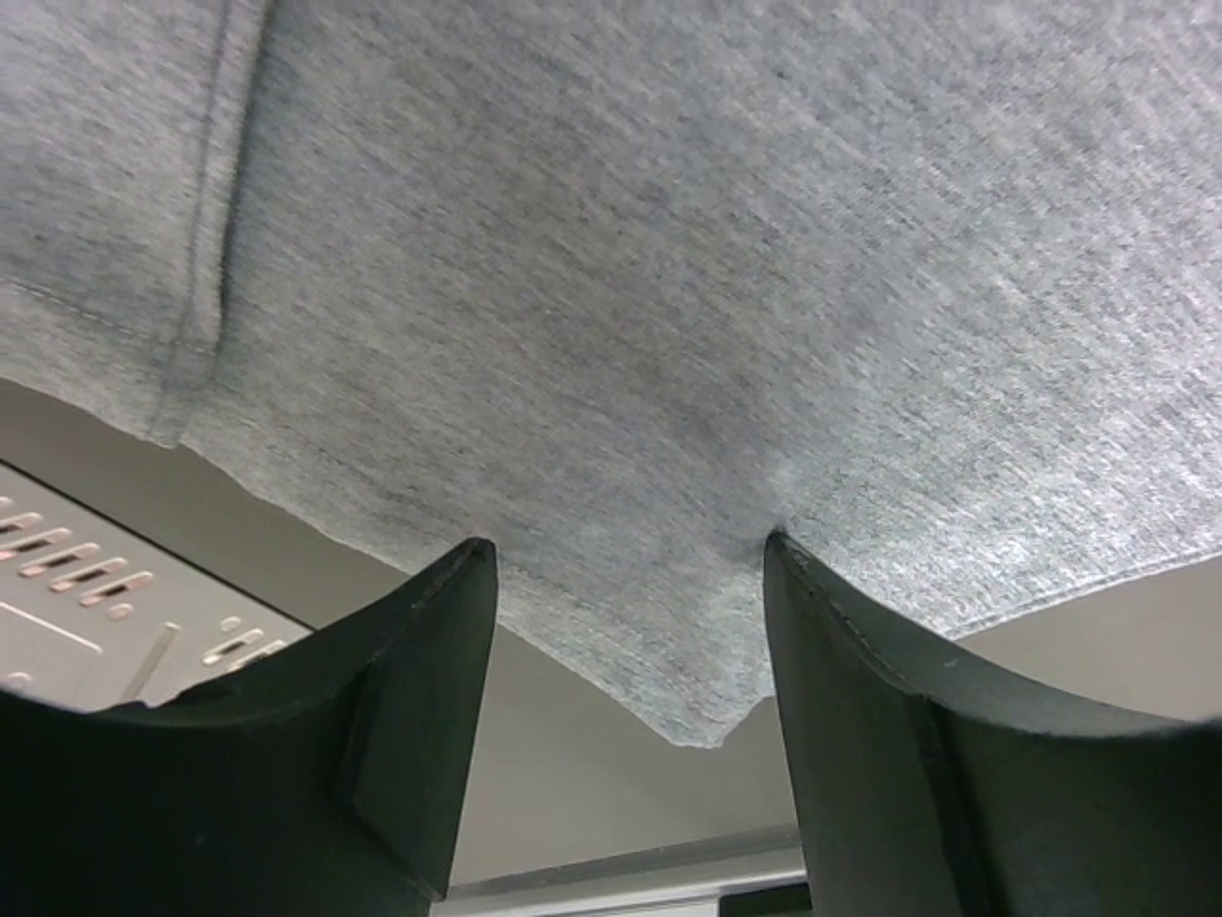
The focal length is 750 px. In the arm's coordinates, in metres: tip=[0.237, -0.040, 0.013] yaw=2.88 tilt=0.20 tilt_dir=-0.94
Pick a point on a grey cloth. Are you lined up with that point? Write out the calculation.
Grey cloth: pixel (617, 291)
Going straight down, the gripper lands at: (628, 541)
Gap right in the picture ~ -0.001 m
Gap up in the picture ~ 0.059 m
Picture right, in the arm's axes = (cos(yaw), sin(yaw)) = (cos(2.88), sin(2.88)) = (-0.966, 0.259)
Picture up, in the arm's axes = (-sin(yaw), cos(yaw)) = (-0.259, -0.966)
Move = gap right * picture right + gap up * picture up = -0.001 * (-0.966, 0.259) + 0.059 * (-0.259, -0.966) = (-0.014, -0.057) m
Goal = tip + move = (0.237, -0.040) + (-0.014, -0.057) = (0.223, -0.097) m
Length of the move = sqrt((-0.014)**2 + (-0.057)**2) = 0.059 m
Lined up (within 0.02 m)? 0.059 >= 0.02, so no
